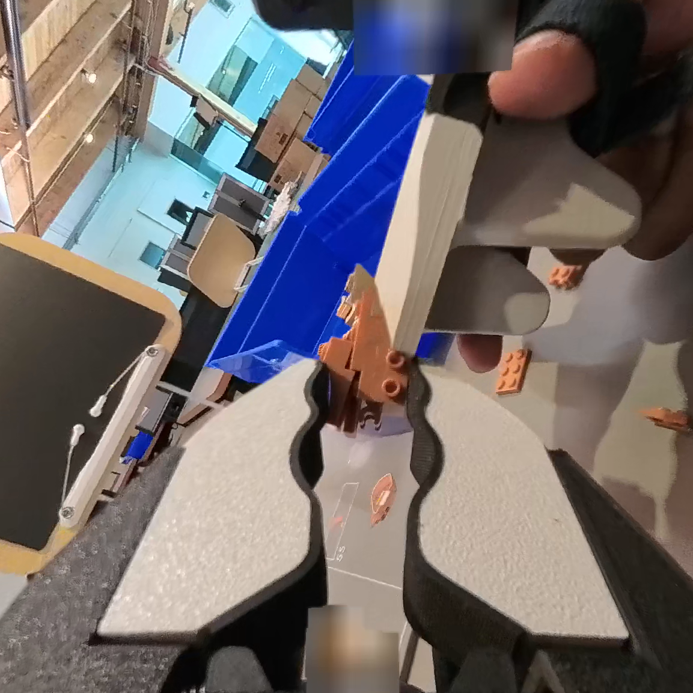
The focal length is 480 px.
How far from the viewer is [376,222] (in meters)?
0.51

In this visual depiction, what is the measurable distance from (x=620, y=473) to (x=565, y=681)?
14.0 cm

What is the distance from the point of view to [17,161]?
5.36 meters

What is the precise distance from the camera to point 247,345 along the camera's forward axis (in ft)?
1.82

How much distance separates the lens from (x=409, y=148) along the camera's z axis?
0.40 m

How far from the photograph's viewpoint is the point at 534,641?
0.06 m

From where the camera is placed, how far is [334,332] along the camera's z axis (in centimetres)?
55.3

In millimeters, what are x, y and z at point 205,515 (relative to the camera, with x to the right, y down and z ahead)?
(-23, 28, 77)

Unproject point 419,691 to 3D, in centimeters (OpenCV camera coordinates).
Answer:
(3.1, 15.0, 19.2)

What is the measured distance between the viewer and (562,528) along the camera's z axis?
0.07 metres

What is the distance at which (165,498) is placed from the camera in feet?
0.26

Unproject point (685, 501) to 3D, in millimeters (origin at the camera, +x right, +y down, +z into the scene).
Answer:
(109, 50, 145)

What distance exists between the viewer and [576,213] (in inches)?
4.82
